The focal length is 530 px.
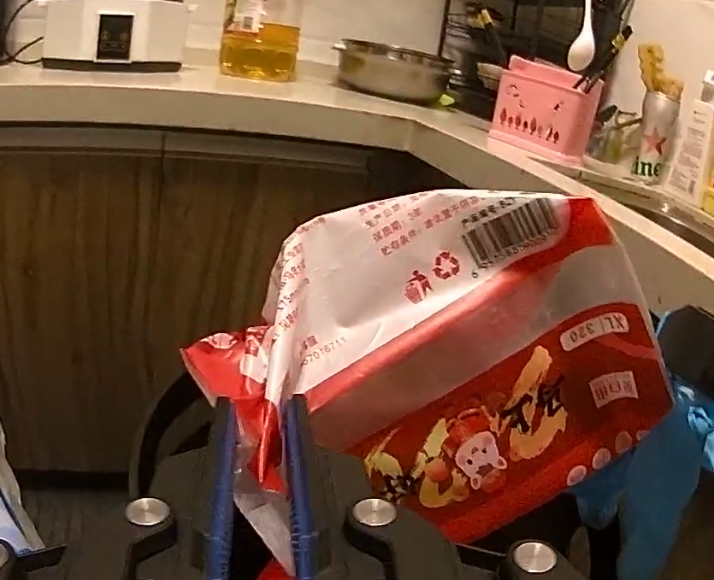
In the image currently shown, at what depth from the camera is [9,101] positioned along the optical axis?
51.4cm

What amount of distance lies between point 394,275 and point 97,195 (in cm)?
61.3

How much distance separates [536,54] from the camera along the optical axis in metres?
1.014

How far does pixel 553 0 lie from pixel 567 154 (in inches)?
22.56

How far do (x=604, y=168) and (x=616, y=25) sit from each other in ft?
1.277

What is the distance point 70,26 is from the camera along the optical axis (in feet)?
2.301

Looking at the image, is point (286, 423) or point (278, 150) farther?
point (278, 150)

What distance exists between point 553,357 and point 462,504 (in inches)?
1.91

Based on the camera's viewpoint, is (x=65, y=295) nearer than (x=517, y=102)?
Yes

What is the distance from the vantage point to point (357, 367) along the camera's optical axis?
0.442 feet

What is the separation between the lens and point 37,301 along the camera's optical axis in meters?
0.658

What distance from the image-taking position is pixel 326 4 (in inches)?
44.21

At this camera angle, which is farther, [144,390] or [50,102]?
[144,390]

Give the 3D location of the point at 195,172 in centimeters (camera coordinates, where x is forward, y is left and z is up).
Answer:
(66.5, 21.4, 15.9)

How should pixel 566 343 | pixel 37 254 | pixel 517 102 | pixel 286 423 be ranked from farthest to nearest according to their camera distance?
pixel 517 102
pixel 37 254
pixel 566 343
pixel 286 423

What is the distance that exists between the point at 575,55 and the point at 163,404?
972 mm

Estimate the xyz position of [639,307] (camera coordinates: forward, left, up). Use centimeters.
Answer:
(13.1, -8.0, -0.5)

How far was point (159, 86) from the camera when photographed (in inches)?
23.26

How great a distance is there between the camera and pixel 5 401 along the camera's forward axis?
2.328ft

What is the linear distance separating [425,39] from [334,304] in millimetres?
1307

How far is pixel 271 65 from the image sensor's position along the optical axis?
93.7cm

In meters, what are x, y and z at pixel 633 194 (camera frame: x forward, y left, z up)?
(0.777, -0.469, 0.155)

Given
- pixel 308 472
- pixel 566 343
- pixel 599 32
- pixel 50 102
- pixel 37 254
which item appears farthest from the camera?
pixel 599 32
